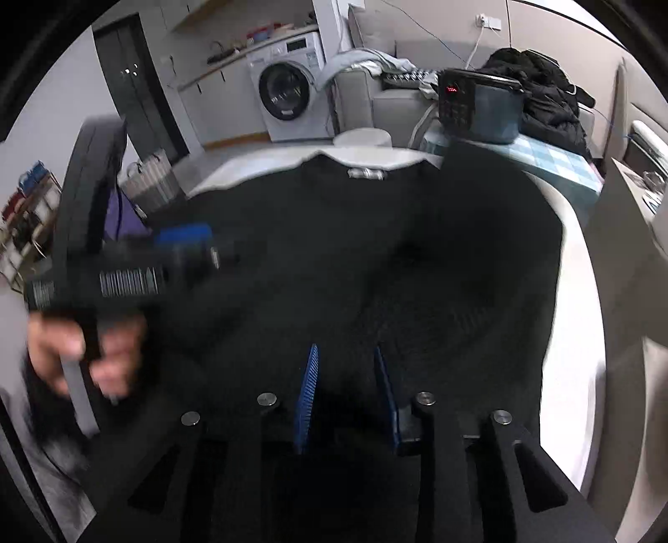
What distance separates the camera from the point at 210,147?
104.70 inches

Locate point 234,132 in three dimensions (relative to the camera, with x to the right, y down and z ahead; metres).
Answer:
(-1.233, -1.777, 2.359)

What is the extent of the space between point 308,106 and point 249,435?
7.086 ft

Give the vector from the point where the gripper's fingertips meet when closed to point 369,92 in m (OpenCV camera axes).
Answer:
(0.163, -1.210, 1.079)

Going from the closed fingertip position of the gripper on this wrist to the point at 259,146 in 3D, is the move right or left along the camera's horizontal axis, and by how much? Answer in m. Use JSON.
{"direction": "left", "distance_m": 0.857}

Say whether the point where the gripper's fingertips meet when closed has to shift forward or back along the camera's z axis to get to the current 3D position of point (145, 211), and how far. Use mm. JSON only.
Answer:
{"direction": "forward", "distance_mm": 1213}

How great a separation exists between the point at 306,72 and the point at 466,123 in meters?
1.50

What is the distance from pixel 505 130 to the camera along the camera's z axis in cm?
59.5

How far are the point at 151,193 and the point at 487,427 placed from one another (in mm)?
1903

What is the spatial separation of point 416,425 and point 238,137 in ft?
10.39

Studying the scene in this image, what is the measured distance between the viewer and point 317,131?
73.40 inches

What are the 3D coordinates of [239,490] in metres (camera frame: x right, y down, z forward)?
(-0.024, 0.048, 0.042)

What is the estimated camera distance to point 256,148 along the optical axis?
2.26 metres

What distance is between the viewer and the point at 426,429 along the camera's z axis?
0.07 metres

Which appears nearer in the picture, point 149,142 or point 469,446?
point 469,446

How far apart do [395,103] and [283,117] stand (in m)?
1.07

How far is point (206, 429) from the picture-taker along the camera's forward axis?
6.4cm

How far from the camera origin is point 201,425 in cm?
6.5

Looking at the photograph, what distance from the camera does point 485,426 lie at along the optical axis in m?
0.07

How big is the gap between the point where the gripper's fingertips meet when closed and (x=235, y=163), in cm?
60.0

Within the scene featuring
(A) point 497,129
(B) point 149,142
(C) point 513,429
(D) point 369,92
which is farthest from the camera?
(B) point 149,142

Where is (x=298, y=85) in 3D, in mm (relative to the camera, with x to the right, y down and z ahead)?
(-346, -1590, 1535)

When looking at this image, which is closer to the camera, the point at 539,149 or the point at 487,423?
the point at 487,423

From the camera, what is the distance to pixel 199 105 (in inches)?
84.23

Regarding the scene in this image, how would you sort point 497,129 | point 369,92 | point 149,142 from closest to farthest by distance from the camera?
point 497,129
point 369,92
point 149,142

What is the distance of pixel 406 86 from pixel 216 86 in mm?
2091
